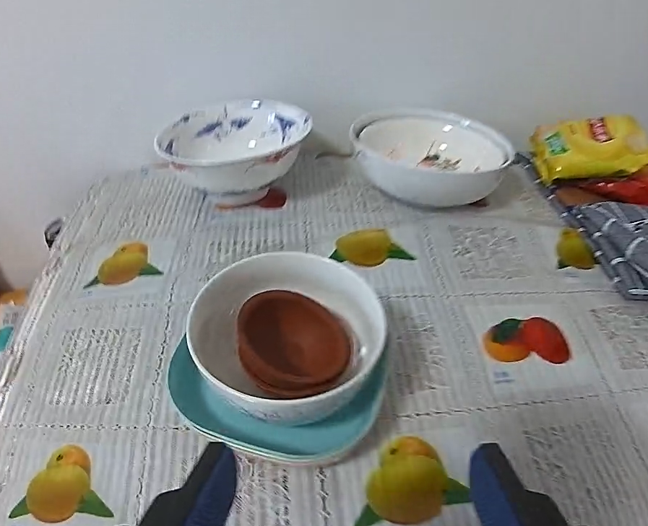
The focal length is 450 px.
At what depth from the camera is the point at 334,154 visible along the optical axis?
613 mm

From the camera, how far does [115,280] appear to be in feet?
1.335

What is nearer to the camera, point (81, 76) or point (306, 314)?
point (306, 314)

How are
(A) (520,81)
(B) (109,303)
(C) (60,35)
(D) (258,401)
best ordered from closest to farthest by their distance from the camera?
(D) (258,401)
(B) (109,303)
(C) (60,35)
(A) (520,81)

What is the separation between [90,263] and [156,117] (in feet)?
0.790

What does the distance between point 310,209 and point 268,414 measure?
29.9 centimetres

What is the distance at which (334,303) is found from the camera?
0.307 meters

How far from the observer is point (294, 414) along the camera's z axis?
0.758ft

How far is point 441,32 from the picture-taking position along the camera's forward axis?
52.8 cm

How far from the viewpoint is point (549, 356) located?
1.091ft

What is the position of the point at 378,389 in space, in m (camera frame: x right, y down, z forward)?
(0.034, 0.080, 0.270)

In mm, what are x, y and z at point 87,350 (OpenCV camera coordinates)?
(-204, 67, 339)

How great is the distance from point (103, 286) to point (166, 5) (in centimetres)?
36.2

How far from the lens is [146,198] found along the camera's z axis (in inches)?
20.64

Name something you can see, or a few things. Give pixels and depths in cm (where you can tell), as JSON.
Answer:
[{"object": "blue-patterned bowl", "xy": [231, 143], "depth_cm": 55.9}, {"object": "fruit-print tablecloth", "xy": [506, 283], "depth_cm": 40.1}, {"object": "white bowl", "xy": [430, 161]}]

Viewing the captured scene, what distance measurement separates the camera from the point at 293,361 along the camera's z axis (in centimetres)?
27.1

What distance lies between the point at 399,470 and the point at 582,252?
34.0 centimetres

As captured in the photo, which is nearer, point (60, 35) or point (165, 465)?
point (165, 465)
